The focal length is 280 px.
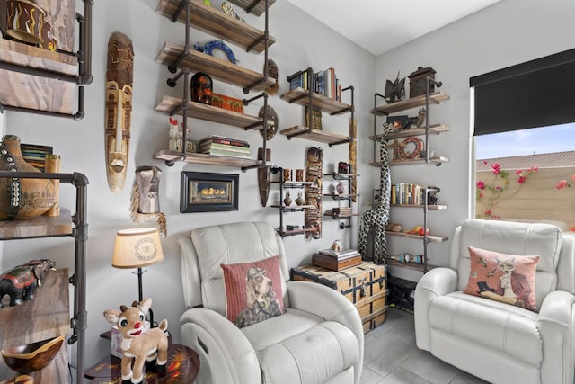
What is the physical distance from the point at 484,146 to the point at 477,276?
136 cm

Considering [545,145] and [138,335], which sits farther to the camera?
[545,145]

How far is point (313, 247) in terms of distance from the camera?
2.82 metres

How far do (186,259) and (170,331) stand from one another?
555mm

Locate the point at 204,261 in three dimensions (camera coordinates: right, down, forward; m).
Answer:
(-0.54, 0.45, 1.82)

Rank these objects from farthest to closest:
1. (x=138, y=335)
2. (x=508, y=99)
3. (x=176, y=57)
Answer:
(x=508, y=99) > (x=176, y=57) > (x=138, y=335)

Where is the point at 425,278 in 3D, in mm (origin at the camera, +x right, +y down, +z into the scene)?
(1123, 702, 2260)

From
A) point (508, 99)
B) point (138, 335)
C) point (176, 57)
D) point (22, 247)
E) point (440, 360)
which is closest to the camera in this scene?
point (138, 335)

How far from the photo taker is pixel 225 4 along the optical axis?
2.04 metres

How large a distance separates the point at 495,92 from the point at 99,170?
3.37m

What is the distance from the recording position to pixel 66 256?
1544mm

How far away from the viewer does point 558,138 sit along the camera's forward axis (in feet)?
7.88

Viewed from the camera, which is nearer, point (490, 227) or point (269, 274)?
point (269, 274)

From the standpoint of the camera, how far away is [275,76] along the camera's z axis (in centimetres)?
251

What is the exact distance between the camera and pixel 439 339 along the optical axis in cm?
206

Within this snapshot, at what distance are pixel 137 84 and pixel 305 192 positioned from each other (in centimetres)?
167

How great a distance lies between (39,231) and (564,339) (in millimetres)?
2463

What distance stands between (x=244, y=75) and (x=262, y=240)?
4.10 ft

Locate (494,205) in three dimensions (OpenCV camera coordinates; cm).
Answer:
(203, 13, 272)

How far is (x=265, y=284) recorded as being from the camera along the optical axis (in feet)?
5.89

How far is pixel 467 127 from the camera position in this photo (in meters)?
2.79

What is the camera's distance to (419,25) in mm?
2939

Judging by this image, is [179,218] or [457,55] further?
[457,55]
